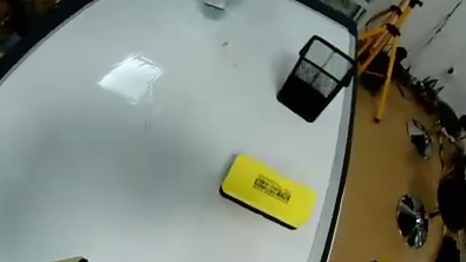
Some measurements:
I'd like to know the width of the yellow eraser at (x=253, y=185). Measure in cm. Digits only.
5
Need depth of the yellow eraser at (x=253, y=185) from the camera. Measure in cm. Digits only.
28
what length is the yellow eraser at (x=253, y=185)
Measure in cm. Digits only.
11
